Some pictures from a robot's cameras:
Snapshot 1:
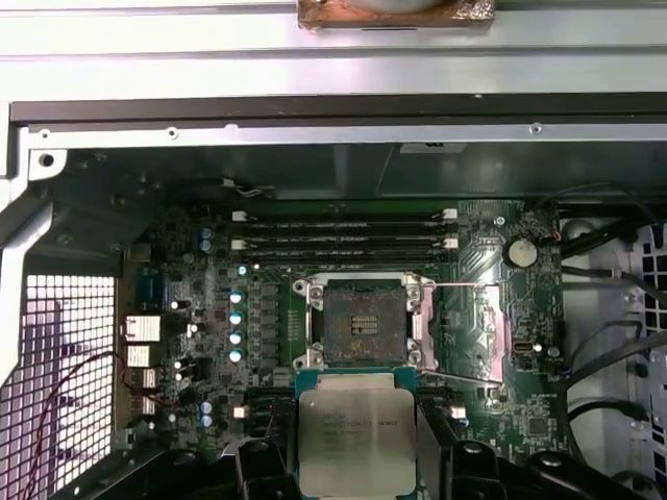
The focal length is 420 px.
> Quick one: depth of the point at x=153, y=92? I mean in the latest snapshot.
Roughly 331 mm.
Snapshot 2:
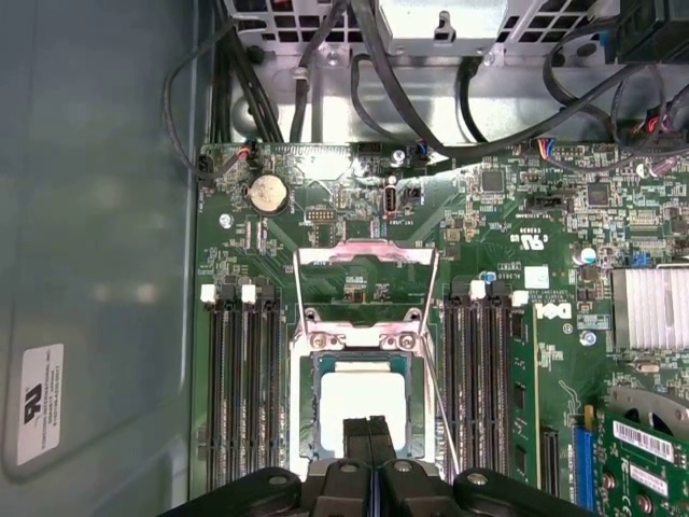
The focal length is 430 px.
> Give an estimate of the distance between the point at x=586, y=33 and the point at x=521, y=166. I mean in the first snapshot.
Roughly 196 mm.
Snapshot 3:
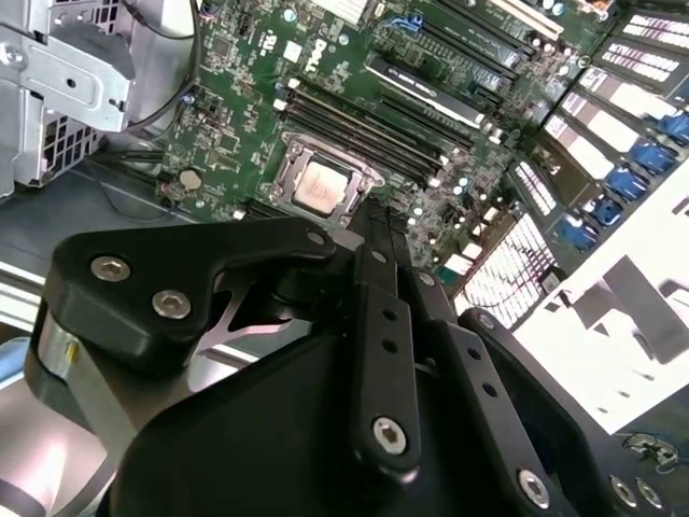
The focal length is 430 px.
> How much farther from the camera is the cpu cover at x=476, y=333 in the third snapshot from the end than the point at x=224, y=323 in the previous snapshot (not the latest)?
69 mm.
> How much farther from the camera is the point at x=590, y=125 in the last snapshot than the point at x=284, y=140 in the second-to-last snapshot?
46 mm.
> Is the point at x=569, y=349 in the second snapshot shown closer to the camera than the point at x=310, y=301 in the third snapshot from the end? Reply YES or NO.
YES.
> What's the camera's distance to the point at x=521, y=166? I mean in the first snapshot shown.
Roughly 221 mm.
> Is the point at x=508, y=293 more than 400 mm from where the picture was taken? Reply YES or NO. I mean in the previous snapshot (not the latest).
NO.
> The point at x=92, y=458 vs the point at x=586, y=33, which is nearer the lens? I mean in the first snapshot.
The point at x=92, y=458.
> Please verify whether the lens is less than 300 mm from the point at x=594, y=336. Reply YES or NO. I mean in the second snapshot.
YES.
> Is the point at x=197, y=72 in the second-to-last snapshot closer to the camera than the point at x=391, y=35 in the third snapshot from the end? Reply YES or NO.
YES.
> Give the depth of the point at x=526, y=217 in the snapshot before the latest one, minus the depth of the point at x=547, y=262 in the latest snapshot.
-71 mm.
